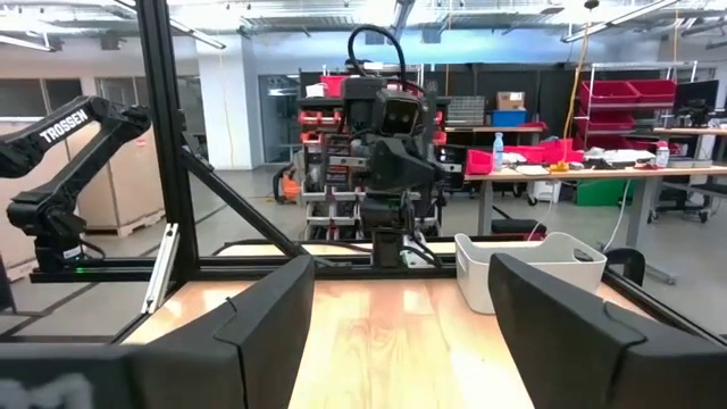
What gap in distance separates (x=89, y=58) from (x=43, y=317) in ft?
12.450

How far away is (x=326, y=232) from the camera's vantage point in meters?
2.415

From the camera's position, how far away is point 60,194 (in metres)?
0.619

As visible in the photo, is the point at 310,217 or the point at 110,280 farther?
the point at 310,217

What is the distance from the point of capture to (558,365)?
0.073m

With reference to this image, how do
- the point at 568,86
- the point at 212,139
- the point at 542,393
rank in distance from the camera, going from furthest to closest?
the point at 212,139
the point at 568,86
the point at 542,393

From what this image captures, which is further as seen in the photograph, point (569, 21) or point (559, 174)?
point (569, 21)

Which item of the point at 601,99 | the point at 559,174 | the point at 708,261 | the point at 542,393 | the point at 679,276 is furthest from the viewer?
the point at 601,99

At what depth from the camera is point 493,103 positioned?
14.206 feet

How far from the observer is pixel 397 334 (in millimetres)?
483

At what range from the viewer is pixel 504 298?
0.094m

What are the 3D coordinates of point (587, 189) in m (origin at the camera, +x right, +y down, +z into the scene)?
(2.428, -0.188, 3.974)

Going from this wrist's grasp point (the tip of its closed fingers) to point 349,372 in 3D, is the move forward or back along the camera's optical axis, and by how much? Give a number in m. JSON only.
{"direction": "forward", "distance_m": 0.303}

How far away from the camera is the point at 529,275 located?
8.7 cm

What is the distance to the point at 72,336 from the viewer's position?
1.931 metres

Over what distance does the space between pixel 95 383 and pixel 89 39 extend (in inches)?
236.41

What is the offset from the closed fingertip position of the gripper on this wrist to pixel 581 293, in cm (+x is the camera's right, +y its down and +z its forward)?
(3.5, 0.0, -3.3)

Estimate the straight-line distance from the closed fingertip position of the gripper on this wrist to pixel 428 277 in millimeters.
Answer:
560

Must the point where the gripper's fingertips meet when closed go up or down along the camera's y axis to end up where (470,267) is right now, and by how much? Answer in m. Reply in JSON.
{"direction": "down", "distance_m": 0.068}

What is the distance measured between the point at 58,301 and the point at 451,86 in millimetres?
4236

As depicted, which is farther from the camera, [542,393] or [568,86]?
[568,86]

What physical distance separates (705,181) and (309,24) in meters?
4.804

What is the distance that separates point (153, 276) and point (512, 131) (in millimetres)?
3884

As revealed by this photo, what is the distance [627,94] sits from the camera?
3.812 meters

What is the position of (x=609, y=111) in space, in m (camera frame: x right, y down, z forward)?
(2.611, -1.009, 3.885)

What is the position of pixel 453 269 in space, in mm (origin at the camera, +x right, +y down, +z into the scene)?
(155, 111, 642)

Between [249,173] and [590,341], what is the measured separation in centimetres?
577.6
